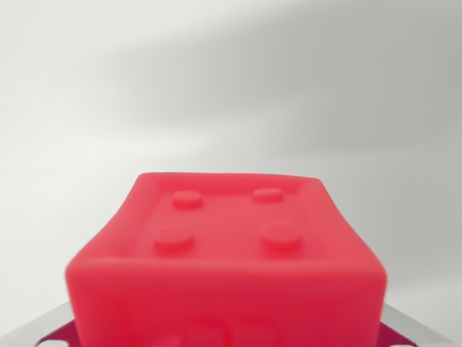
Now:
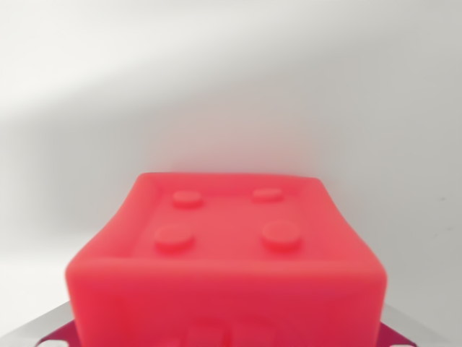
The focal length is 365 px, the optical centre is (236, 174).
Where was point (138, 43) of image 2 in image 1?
[95, 91]
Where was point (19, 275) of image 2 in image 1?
[29, 207]
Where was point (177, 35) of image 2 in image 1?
[113, 89]
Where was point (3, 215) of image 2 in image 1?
[23, 174]
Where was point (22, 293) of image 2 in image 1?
[30, 217]
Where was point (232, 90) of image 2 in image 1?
[141, 116]
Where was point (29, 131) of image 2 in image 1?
[39, 131]
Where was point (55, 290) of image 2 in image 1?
[48, 217]
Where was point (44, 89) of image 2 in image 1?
[47, 111]
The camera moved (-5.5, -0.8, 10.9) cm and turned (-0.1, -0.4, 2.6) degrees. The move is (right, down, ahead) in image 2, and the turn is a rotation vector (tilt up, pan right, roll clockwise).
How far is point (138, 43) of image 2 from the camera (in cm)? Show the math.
Same point in image 1: (95, 91)
Lens distortion: small
Corrected for the turn = (95, 91) rotated by (0.1, 0.4, -2.6) degrees = (94, 97)
Disparity in y = 97 - 43 = 54 px
Pixels from centre = 97 - 174 = -77 px
Depth = (focal length · move down - pixels from centre · move ahead) / disparity = (365 · (-0.8) - (-77) · 10.9) / 54 = (-292 - (-839.3)) / 54 = 547.3 / 54 = 10.1 cm
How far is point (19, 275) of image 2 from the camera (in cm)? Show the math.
Same point in image 1: (29, 207)
Lens distortion: small
Corrected for the turn = (29, 207) rotated by (0.1, 0.4, -2.6) degrees = (34, 215)
Disparity in y = 215 - 275 = -60 px
Pixels from centre = 215 - 174 = 41 px
Depth = (focal length · move down - pixels from centre · move ahead) / disparity = (365 · (-0.8) - 41 · 10.9) / (-60) = (-292 - 446.9) / (-60) = -738.9 / (-60) = 12.3 cm
